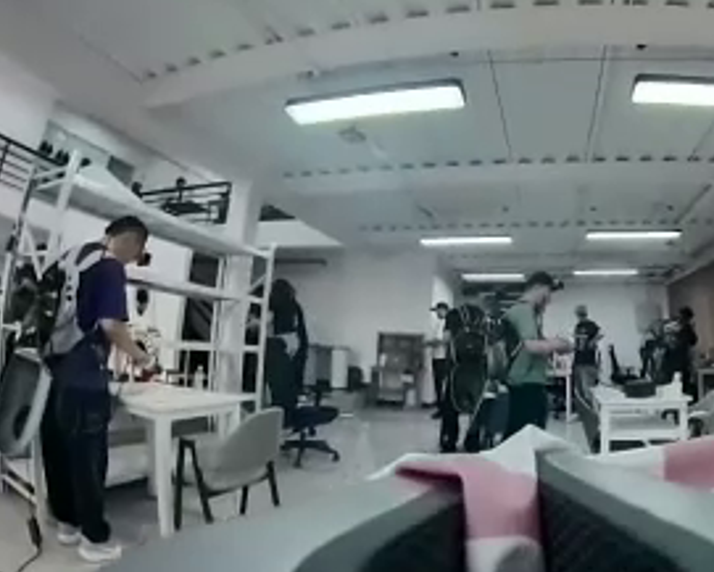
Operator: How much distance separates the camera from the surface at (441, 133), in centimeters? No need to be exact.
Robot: Estimated at 336 centimeters.
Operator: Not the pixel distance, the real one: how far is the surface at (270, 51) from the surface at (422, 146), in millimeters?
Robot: It's about 1706 millimeters.
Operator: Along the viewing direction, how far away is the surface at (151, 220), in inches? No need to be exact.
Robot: It's roughly 119 inches from the lens.
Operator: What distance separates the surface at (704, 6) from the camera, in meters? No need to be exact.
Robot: It's 1.27 meters away.
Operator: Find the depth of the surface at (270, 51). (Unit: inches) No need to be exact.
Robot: Roughly 98 inches from the viewpoint.
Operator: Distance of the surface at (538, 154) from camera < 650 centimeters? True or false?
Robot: true
